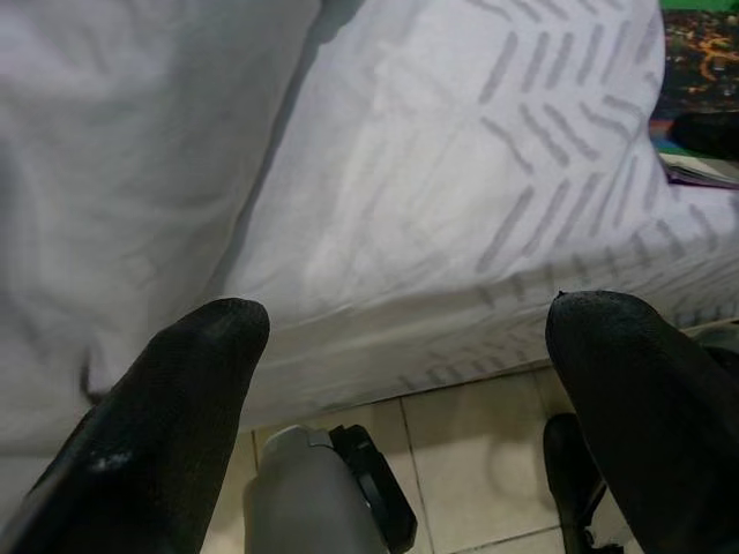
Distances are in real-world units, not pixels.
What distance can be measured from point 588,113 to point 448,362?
0.141 meters

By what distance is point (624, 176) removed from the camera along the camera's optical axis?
179mm

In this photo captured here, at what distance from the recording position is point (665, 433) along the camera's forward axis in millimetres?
64

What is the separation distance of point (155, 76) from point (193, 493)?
3.37 inches

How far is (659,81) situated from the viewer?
187 mm

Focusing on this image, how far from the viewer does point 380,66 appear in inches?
6.71

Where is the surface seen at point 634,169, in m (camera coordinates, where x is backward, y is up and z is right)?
(-0.179, 0.042, 0.102)

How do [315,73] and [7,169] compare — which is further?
[315,73]

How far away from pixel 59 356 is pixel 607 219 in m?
0.184

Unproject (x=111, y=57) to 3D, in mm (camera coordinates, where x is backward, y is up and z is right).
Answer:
(-96, 46, -55)

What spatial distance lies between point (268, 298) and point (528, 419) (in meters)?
0.534

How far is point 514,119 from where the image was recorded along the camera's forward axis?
6.87 inches

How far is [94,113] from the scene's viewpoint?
0.320 ft

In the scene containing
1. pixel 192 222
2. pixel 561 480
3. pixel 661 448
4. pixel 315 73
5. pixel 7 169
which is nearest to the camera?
pixel 661 448

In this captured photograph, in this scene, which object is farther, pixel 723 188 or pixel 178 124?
pixel 723 188

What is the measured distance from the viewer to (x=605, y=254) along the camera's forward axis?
0.598 feet

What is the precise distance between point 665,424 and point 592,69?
0.164 m

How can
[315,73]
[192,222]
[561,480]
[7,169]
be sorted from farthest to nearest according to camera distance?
[561,480] > [315,73] > [192,222] > [7,169]

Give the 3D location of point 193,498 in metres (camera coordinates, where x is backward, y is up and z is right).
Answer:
(-0.067, -0.033, -0.026)

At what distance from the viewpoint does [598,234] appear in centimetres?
17.9

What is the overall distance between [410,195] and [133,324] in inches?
3.83

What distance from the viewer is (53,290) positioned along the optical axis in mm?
105

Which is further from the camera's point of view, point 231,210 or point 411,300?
point 411,300
